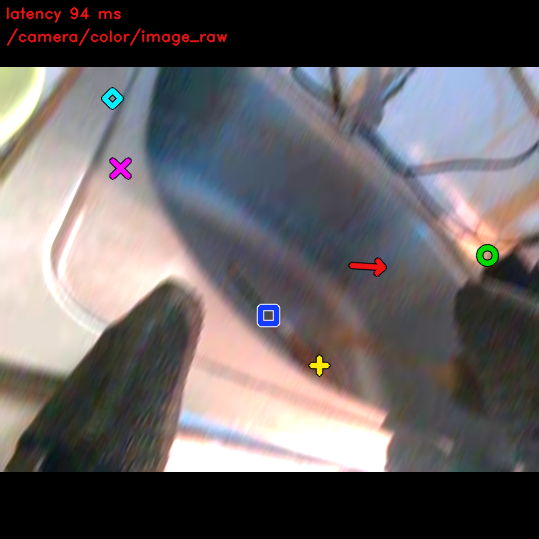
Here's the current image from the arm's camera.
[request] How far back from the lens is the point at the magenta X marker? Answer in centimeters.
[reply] Roughly 15.2 cm.
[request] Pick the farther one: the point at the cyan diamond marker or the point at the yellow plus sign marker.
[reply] The point at the yellow plus sign marker.
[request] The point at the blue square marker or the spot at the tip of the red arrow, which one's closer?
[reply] The point at the blue square marker.
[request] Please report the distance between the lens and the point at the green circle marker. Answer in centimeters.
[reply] Roughly 69.4 cm.
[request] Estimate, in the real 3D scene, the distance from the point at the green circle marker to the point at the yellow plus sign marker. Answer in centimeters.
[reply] Roughly 39.7 cm.
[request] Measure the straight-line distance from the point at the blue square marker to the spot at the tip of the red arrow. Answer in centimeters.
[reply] Roughly 19.9 cm.
